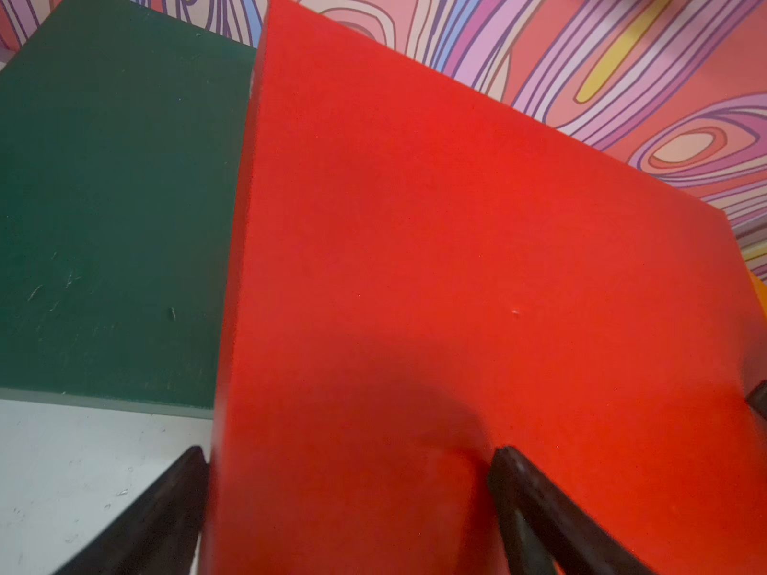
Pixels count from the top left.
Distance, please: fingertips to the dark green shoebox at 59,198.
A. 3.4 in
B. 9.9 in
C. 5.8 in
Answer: B
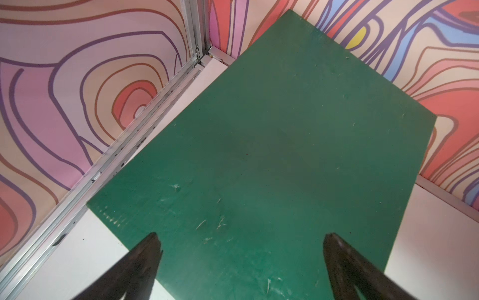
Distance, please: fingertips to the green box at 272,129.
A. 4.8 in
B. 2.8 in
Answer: A
